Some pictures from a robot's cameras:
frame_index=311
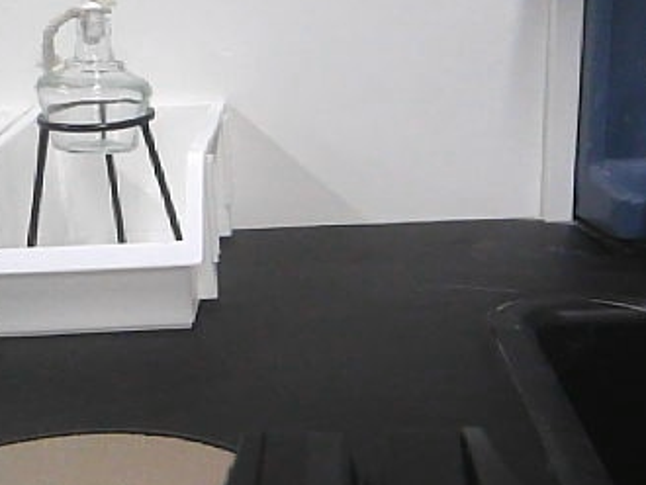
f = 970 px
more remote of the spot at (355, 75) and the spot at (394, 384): the spot at (355, 75)
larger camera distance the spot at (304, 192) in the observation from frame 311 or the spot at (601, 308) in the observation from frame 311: the spot at (304, 192) in the observation from frame 311
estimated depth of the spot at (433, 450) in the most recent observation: 11.2 centimeters
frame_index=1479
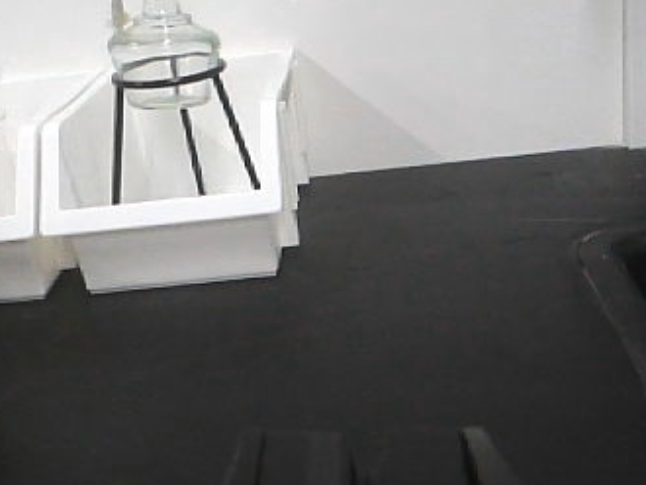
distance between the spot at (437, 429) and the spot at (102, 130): 38.0 centimeters
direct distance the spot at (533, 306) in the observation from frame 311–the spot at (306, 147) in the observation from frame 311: 26.3 centimeters
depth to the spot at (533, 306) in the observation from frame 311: 66.1 centimeters
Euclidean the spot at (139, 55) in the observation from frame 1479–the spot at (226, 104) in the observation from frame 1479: 6.6 centimeters
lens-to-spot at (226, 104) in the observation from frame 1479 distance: 68.3 centimeters
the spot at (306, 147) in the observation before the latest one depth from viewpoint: 83.1 centimeters
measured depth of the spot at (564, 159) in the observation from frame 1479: 80.2 centimeters
